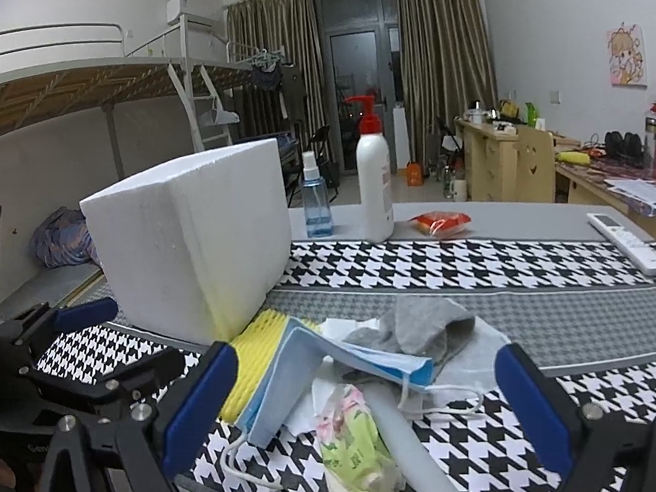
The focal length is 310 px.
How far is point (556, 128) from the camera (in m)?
1.82
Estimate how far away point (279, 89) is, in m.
3.05
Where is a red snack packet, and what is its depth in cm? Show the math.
Location: (434, 224)
Endpoints: (410, 223), (466, 227)
Size in the image = √((466 − 410)² + (227 − 223)²) = 56 px
True size ≈ 8.4 cm
Depth = focal length × true size ÷ size in the image = 310 × 8.4 ÷ 56 = 46.5 cm
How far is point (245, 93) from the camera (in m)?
3.56
